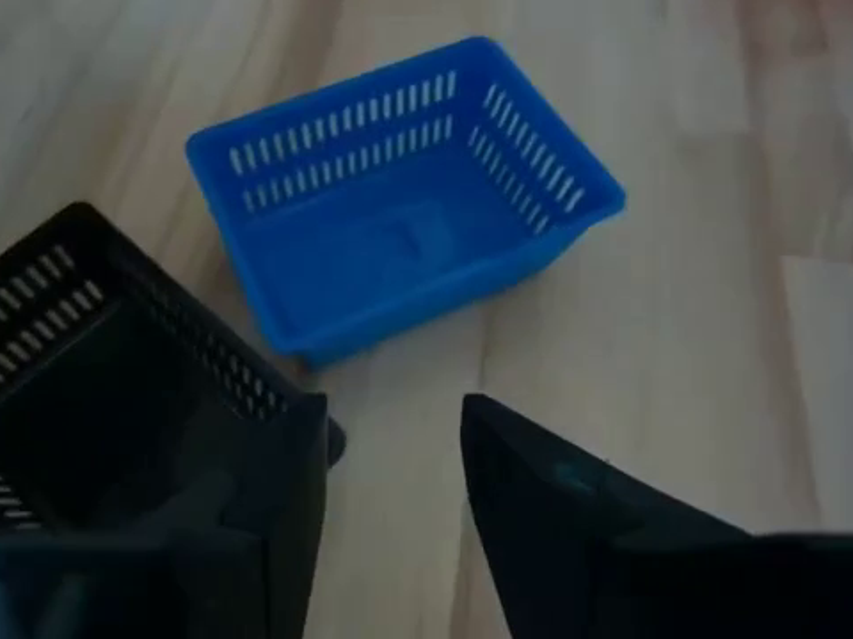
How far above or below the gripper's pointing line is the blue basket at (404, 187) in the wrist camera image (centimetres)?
up by 2.0 cm
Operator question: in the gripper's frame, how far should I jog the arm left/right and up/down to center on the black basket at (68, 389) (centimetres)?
left by 13.7 cm, down by 6.0 cm
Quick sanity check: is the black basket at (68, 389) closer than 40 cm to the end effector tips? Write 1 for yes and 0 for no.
1
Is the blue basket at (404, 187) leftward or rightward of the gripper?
right
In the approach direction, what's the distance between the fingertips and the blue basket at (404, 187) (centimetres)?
21.5 cm
